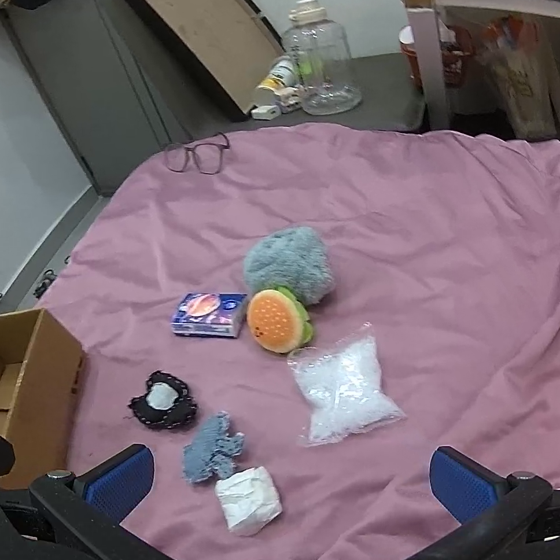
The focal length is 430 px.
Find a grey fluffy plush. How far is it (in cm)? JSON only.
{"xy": [288, 258], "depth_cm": 38.0}
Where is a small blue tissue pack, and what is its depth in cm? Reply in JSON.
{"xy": [202, 313], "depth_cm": 43.3}
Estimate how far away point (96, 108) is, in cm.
128.9
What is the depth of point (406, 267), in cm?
41.2
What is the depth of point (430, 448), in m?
0.288
